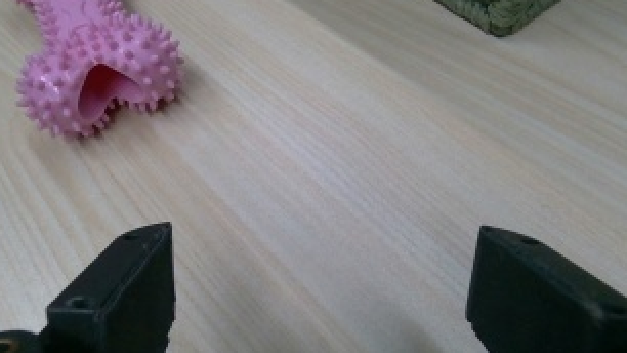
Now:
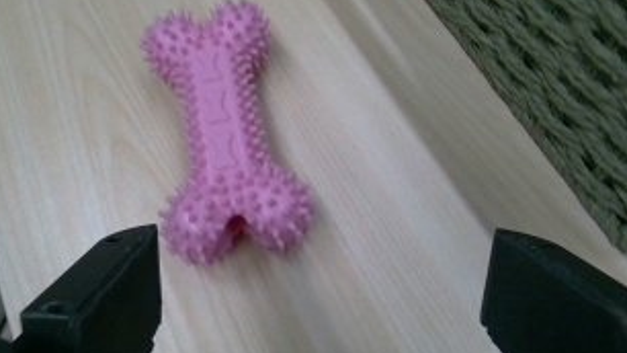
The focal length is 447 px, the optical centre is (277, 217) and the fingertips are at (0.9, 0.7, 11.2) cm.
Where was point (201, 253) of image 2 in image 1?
[71, 118]
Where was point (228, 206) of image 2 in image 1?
[85, 55]
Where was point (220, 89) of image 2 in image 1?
out of view
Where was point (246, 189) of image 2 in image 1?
[102, 36]
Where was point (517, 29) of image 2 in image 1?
out of view
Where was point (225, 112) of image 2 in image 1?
out of view
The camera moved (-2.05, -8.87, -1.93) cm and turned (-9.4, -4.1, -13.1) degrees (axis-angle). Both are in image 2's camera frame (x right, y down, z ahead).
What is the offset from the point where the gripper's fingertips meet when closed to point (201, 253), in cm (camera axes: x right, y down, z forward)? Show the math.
Same point in image 1: (71, 118)
Lens distortion: small
Without the rotation = (71, 118) rotated by (9.4, 4.1, 13.1) degrees = (134, -1)
Shift in y = -1 - 253 = -254 px
Pixels from centre = -1 - 217 = -218 px
Depth = (focal length × move down - pixels from centre × move ahead) / shift = (447 × (-8.87) - (-218) × (-1.93)) / (-254) = (-3964.89 - 420.74) / (-254) = -4385.63 / (-254) = 17.3 cm
Right of the camera = (x - centre x) × depth / focal length = (201 - 277) × 17.3 / 447 = -2.9 cm
Down from the camera = (y - centre y) × depth / focal length = (253 - 217) × 17.3 / 447 = 1.4 cm
From the fingertips = (right, down, depth) - fingertips = (-2.9, 1.4, 17.3) - (0.9, 0.7, 11.2) = (-3.8, 0.7, 6.1) cm
Between the fingers? no
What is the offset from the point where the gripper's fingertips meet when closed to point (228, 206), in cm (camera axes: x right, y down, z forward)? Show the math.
Same point in image 1: (85, 55)
Lens distortion: small
Without the rotation = (85, 55) rotated by (9.4, 4.1, 13.1) degrees = (159, -67)
Shift in y = -67 - 206 = -273 px
Pixels from centre = -67 - 217 = -284 px
Depth = (focal length × move down - pixels from centre × move ahead) / shift = (447 × (-8.87) - (-284) × (-1.93)) / (-273) = (-3964.89 - 548.12) / (-273) = -4513.01 / (-273) = 16.5 cm
Right of the camera = (x - centre x) × depth / focal length = (228 - 277) × 16.5 / 447 = -1.8 cm
Down from the camera = (y - centre y) × depth / focal length = (206 - 217) × 16.5 / 447 = -0.4 cm
From the fingertips = (right, down, depth) - fingertips = (-1.8, -0.4, 16.5) - (0.9, 0.7, 11.2) = (-2.7, -1.1, 5.3) cm
Between the fingers? no
